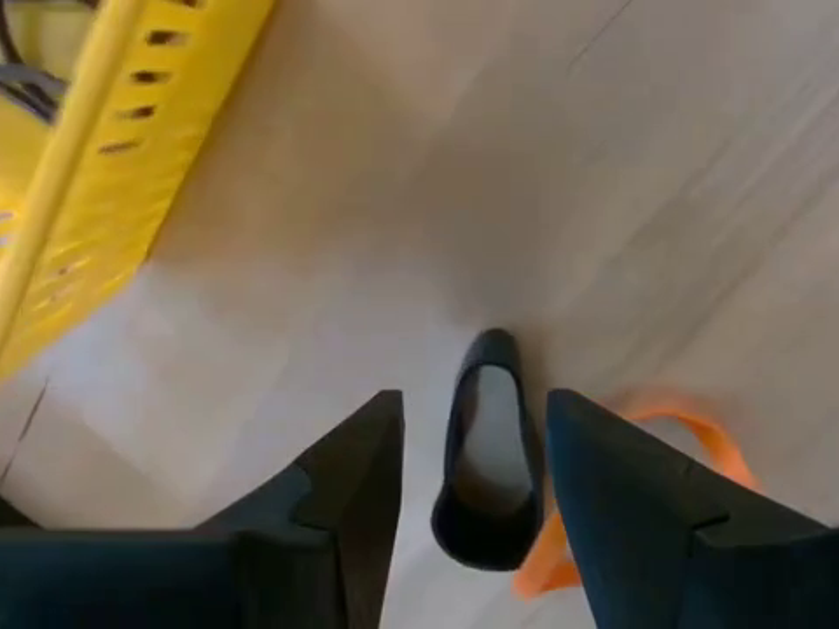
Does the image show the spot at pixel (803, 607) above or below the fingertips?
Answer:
Below.
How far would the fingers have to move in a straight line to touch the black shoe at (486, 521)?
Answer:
Approximately 2.8 cm.
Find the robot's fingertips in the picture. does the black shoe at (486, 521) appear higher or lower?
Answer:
Lower.
